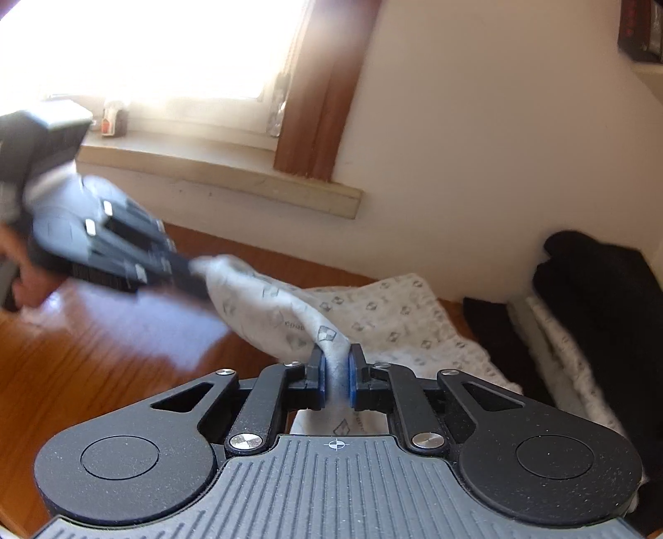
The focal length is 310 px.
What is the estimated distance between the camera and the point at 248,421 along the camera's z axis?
6.3 cm

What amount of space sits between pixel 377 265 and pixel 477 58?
0.285 m

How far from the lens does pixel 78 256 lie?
126 millimetres

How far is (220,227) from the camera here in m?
0.397

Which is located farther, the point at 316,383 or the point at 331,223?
the point at 331,223

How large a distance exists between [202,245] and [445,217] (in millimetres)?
312

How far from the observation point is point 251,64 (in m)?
0.340

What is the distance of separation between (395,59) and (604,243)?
373mm

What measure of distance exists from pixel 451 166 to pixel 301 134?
17.3 centimetres

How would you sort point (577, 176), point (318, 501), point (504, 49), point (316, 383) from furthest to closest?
1. point (577, 176)
2. point (504, 49)
3. point (316, 383)
4. point (318, 501)

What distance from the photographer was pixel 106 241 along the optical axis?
15.0cm

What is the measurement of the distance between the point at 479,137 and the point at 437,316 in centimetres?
20.6

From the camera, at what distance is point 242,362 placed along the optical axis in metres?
0.259

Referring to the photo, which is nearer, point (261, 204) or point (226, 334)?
point (226, 334)

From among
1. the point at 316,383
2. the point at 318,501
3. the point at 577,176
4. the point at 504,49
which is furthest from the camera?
the point at 577,176

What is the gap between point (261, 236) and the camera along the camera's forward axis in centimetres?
39.7

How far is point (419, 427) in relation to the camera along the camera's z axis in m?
0.061

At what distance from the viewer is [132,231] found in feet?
0.580

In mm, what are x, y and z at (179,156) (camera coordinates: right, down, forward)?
(-210, -161, 341)

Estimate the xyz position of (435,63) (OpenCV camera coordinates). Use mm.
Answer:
(101, -231, 261)

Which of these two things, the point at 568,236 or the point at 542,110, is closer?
the point at 542,110

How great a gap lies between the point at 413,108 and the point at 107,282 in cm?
31.9

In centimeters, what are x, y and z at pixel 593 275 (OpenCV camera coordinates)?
(30.3, -0.7, 28.1)
